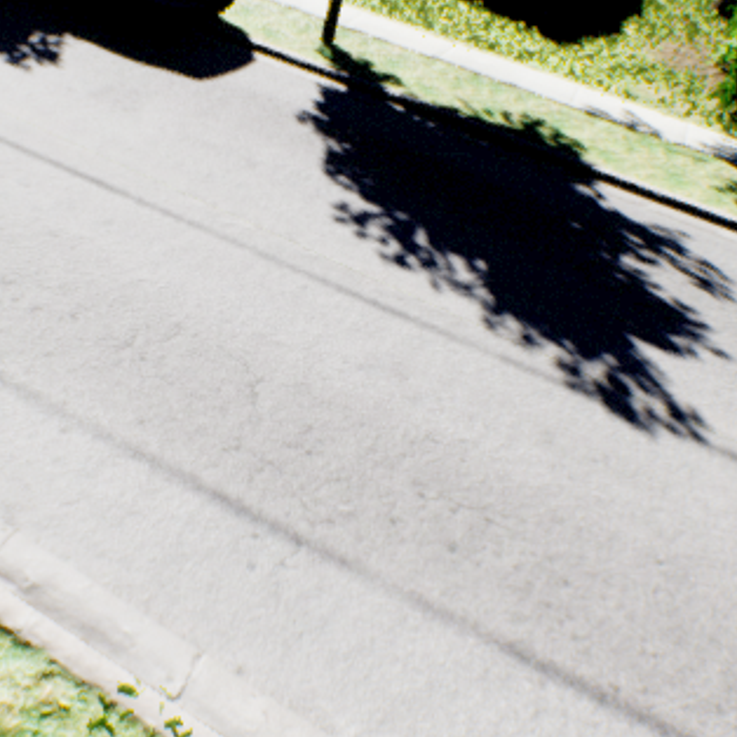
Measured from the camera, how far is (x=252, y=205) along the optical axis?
7763mm

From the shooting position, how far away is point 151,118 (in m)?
8.59

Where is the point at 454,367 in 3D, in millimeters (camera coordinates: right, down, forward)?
(696, -45, 6721)

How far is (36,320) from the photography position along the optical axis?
18.7ft

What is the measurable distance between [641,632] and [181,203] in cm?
538

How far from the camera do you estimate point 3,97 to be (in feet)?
26.4

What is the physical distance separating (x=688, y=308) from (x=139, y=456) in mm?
6123

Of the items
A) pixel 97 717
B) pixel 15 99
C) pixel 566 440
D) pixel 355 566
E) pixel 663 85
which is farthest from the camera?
pixel 663 85

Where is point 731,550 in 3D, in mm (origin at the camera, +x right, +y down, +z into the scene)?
(2552, 1263, 6073)

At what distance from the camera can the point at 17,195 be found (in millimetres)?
6776

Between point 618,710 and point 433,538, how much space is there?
138cm

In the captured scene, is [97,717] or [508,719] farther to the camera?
[508,719]

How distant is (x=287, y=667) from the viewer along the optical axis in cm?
440

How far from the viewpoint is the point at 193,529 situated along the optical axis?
4.82m

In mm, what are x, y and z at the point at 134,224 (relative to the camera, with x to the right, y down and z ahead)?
(-2286, -1416, 6964)

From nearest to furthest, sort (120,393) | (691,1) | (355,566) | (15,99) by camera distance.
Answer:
(355,566) < (120,393) < (15,99) < (691,1)

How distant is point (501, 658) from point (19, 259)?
481 cm

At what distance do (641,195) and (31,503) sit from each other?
8778 millimetres

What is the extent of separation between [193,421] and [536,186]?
20.4ft

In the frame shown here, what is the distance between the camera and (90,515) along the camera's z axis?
184 inches

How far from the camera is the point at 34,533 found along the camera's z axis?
14.6 ft

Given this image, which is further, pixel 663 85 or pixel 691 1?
pixel 691 1

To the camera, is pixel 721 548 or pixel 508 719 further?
pixel 721 548
